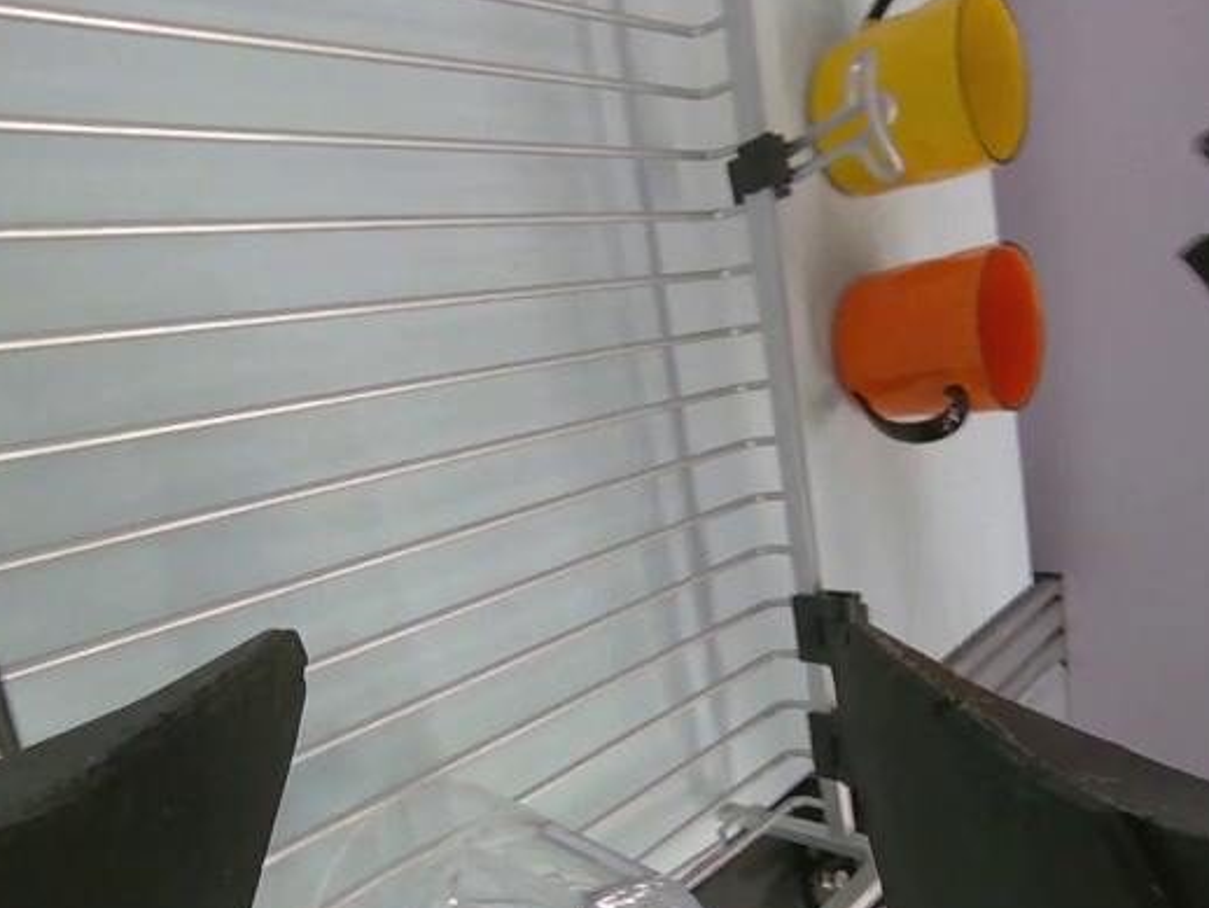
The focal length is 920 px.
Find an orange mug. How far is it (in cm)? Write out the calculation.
Pixel: (939, 339)
Opposite edges: (839, 373), (1041, 324)
Apparent size = sqrt((1041 - 839)^2 + (373 - 324)^2) = 208 px
Actual size: about 11.4 cm
Distance from the camera = focal length * actual size / apparent size = 920 * 11.4 / 208 = 50.4 cm
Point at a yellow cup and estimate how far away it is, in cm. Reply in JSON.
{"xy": [951, 59], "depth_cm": 43.0}
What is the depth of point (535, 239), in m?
0.362
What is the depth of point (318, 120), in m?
0.297
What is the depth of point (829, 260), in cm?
51.0
